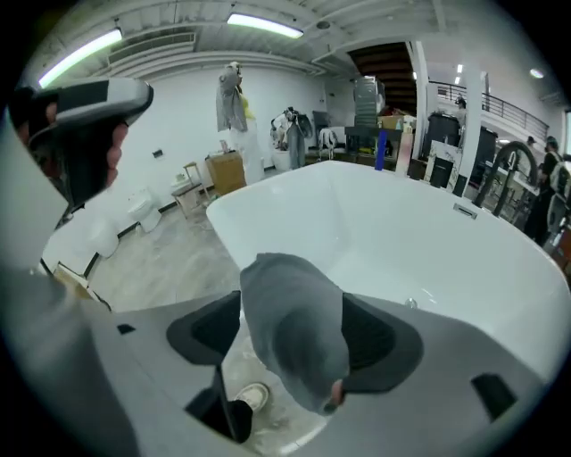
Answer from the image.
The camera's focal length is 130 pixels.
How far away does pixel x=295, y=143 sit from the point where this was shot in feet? 7.7 feet
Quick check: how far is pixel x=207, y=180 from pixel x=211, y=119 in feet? 4.2 feet
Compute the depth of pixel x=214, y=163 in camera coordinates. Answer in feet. 5.9 feet
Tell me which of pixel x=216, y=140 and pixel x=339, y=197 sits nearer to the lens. pixel x=339, y=197
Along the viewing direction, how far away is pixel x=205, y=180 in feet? 8.2 feet
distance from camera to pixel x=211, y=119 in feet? 6.5 feet
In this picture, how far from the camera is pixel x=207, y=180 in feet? 8.3 feet
